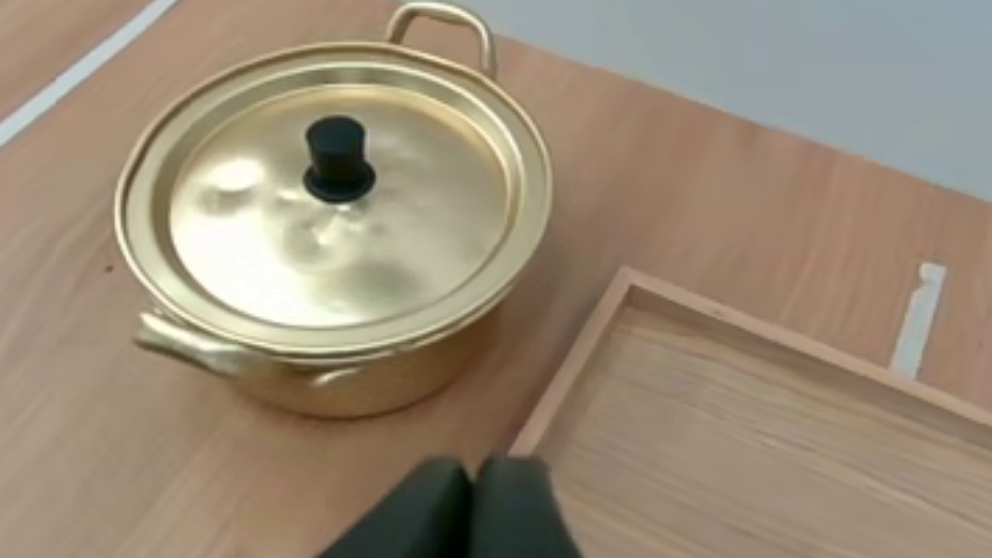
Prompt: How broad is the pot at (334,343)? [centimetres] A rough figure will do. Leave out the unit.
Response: 16

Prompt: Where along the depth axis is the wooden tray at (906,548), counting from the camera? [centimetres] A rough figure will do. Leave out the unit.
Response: 41

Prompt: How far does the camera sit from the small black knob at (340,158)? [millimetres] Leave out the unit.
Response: 407

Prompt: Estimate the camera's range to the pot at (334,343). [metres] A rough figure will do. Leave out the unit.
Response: 0.38

